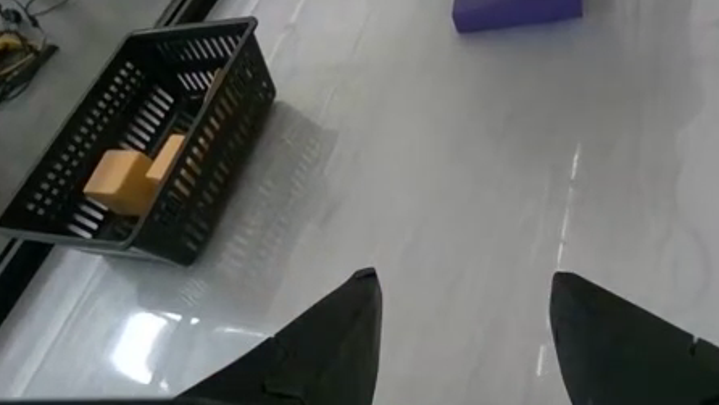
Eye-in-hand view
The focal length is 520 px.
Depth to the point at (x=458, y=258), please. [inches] 9.5 inches
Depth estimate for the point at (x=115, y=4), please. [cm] 278.1 centimeters
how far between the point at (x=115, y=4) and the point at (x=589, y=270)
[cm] 306.5 centimeters
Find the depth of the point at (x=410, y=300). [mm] 240 millimeters
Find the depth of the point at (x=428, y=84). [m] 0.311 meters
